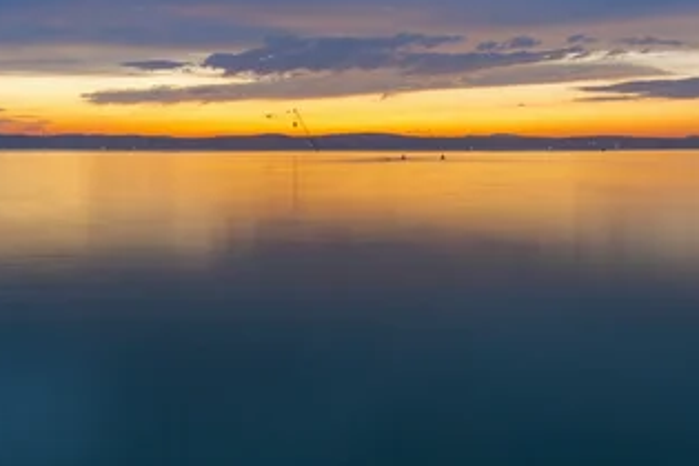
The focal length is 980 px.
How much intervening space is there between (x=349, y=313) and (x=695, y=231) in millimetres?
25495

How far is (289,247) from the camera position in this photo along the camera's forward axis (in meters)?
42.3

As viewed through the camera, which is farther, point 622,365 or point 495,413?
point 622,365

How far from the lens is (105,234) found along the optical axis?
156 ft

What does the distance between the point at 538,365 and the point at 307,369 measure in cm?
476

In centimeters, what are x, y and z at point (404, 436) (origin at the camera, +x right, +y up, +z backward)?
(86, -318, -1571)

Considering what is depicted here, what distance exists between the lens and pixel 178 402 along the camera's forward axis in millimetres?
17590

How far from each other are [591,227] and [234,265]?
68.3ft

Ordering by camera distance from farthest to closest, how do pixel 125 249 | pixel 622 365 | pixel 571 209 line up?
pixel 571 209
pixel 125 249
pixel 622 365

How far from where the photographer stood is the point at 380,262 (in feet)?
122

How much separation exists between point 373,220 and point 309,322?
3014 centimetres

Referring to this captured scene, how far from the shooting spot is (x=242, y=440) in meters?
15.4

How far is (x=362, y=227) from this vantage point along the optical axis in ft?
169

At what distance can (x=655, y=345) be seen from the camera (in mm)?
22523

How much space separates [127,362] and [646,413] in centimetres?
1035

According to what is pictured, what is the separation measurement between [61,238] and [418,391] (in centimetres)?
3107

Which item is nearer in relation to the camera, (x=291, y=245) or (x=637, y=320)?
(x=637, y=320)

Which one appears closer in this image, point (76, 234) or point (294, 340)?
point (294, 340)

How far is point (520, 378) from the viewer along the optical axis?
63.9ft

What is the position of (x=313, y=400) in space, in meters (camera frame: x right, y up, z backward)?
(-0.64, -2.99, -17.81)

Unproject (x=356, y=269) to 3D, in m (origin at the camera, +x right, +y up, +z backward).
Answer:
(0.23, -1.30, -35.48)

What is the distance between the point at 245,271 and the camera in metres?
35.1

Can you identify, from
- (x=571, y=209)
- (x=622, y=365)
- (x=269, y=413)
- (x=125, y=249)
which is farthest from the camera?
(x=571, y=209)
